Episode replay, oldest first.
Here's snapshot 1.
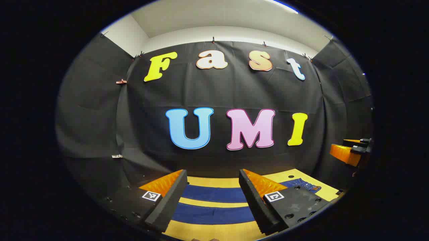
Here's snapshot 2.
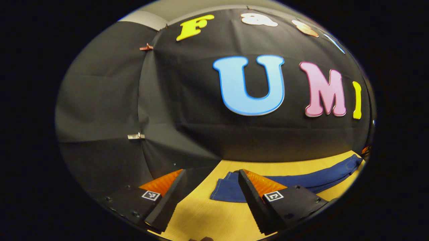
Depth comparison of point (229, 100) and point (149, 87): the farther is point (149, 87).
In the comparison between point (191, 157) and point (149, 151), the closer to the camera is point (149, 151).
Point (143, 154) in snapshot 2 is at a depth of 50.0 cm.
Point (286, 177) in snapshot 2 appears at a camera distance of 38.6 cm.
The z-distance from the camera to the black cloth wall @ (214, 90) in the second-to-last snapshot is 73.4 cm.
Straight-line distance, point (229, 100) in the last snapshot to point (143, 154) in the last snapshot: 58.2 cm.
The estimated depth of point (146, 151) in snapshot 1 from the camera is 76.7 cm.
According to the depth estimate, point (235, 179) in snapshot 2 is 44.3 cm from the camera.
